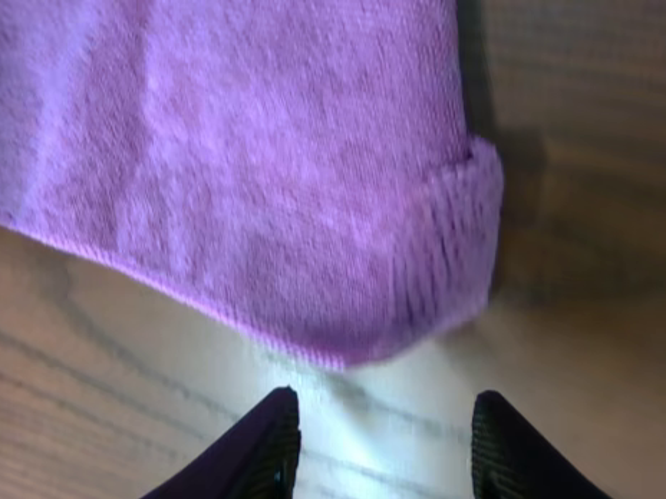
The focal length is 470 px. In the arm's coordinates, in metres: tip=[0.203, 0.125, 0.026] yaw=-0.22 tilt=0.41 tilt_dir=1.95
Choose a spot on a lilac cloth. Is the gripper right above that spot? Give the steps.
Lilac cloth: at (218, 142)
Going straight down, the gripper lands at: (418, 364)
Offset right in the picture: about -0.061 m
Offset up in the picture: about 0.064 m
Picture right, in the arm's axes = (cos(yaw), sin(yaw)) = (cos(-0.22), sin(-0.22)) = (0.976, -0.218)
Picture up, in the arm's axes = (-sin(yaw), cos(yaw)) = (0.218, 0.976)
Move = offset right * picture right + offset up * picture up = -0.061 * (0.976, -0.218) + 0.064 * (0.218, 0.976) = (-0.046, 0.076) m
Target = tip + move = (0.203, 0.125) + (-0.046, 0.076) = (0.157, 0.201) m
Distance to move = sqrt((-0.046)^2 + 0.076^2) = 0.089 m
Lined up (within 0.02 m)? 0.089 >= 0.02, so no
